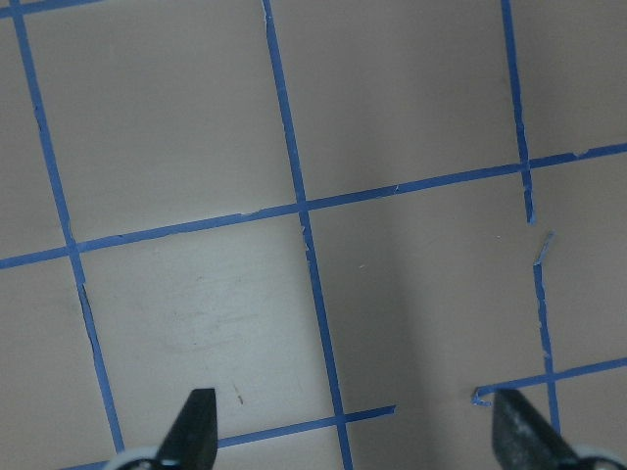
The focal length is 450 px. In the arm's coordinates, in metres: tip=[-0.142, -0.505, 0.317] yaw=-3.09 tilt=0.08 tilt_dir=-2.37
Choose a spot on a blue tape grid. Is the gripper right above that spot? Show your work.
Blue tape grid: pixel (72, 249)
Where the gripper would land: (312, 272)
Offset right in the picture ≈ -0.248 m
Offset up in the picture ≈ 0.031 m
Picture right, in the arm's axes = (cos(yaw), sin(yaw)) = (cos(-3.09), sin(-3.09)) = (-0.999, -0.052)
Picture up, in the arm's axes = (-sin(yaw), cos(yaw)) = (0.052, -0.999)
Move = offset right × picture right + offset up × picture up = -0.248 × (-0.999, -0.052) + 0.031 × (0.052, -0.999) = (0.249, -0.018) m
Target = tip + move = (-0.142, -0.505) + (0.249, -0.018) = (0.107, -0.523) m
Length of the move = √(0.249² + (-0.018)²) = 0.250 m
Lined up (within 0.02 m)? 0.250 ≥ 0.02, so no
